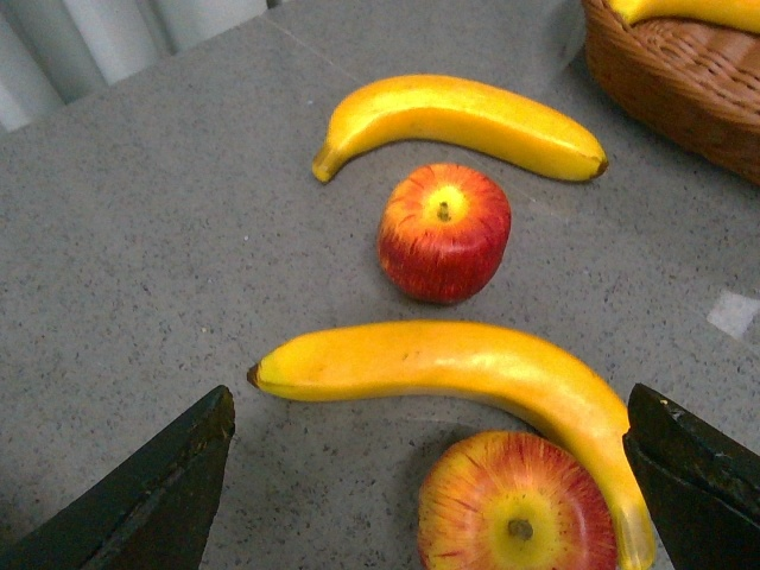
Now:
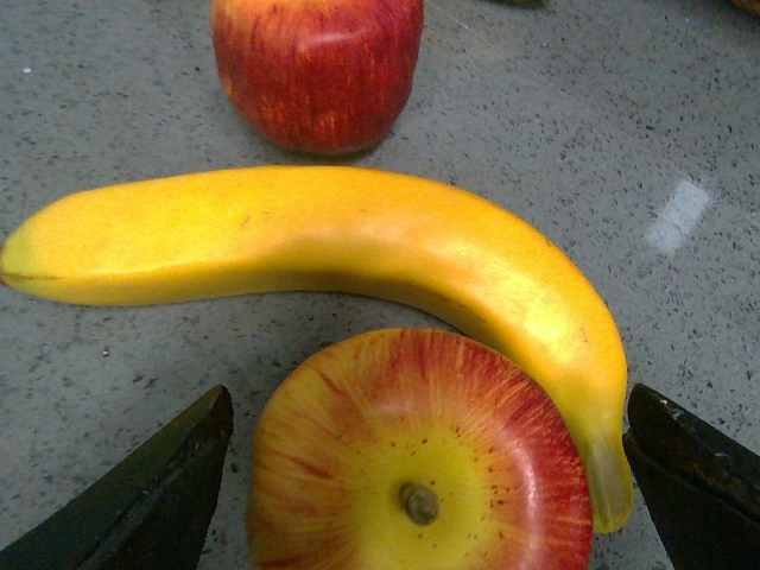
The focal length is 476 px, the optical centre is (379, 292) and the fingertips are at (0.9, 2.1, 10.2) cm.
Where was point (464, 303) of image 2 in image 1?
[538, 412]
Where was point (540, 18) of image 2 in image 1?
[588, 191]
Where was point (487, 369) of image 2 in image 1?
[556, 459]
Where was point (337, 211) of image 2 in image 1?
[460, 352]
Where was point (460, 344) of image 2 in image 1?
[541, 444]
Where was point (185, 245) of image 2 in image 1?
[370, 370]
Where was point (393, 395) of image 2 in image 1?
[507, 470]
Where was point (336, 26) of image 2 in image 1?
[462, 243]
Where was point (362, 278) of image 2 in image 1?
[472, 392]
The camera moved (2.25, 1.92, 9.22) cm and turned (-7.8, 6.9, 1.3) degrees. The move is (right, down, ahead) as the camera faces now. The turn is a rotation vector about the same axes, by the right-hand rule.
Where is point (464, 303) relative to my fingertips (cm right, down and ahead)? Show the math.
In image 1: (538, 412)
Lens distortion: small
Corrected for the turn = (538, 412) rotated by (7.8, -6.9, -1.3) degrees = (475, 339)
Shift in y = 339 - 303 = 36 px
Pixels from centre = 339 - 292 = 47 px
Depth = (focal length · move down - pixels from centre · move ahead) / shift = (476 · 1.92 - 47 · 9.22) / 36 = (913.92 - 433.34) / 36 = 480.58 / 36 = 13.3 cm
Right of the camera = (x - centre x) · depth / focal length = (464 - 379) · 13.3 / 476 = 2.4 cm
Down from the camera = (y - centre y) · depth / focal length = (303 - 292) · 13.3 / 476 = 0.3 cm
From the fingertips = (right, down, depth) - fingertips = (2.4, 0.3, 13.3) - (0.9, 2.1, 10.2) = (1.5, -1.8, 3.1) cm
Is that point where the fingertips would close? no
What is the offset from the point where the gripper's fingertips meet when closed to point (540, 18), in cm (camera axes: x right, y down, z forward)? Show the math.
In image 1: (588, 191)
Lens distortion: small
Corrected for the turn = (588, 191) rotated by (7.8, -6.9, -1.3) degrees = (526, 123)
Shift in y = 123 - 18 = 105 px
Pixels from centre = 123 - 292 = -169 px
Depth = (focal length · move down - pixels from centre · move ahead) / shift = (476 · 1.92 - (-169) · 9.22) / 105 = (913.92 - (-1558.18)) / 105 = 2472.1 / 105 = 23.5 cm
Right of the camera ≈ 8.1 cm
Down from the camera ≈ -13.7 cm
From the fingertips = (right, down, depth) - fingertips = (8.1, -13.7, 23.5) - (0.9, 2.1, 10.2) = (7.2, -15.8, 13.3) cm
Is that point where the fingertips would close? no
